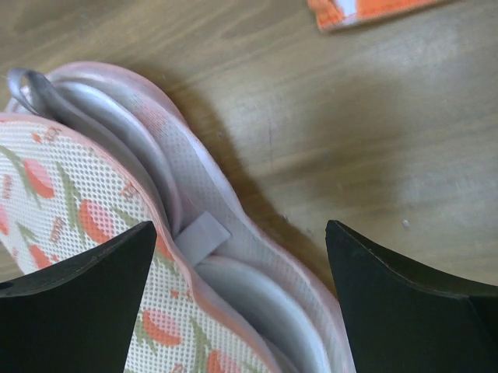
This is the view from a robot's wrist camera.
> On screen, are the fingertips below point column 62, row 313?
No.
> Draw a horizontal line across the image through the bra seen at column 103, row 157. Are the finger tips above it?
No.
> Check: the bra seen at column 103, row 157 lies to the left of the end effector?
yes
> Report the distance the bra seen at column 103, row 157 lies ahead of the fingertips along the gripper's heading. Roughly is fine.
The axial distance from the jaws to the bra seen at column 103, row 157 is 4 centimeters.
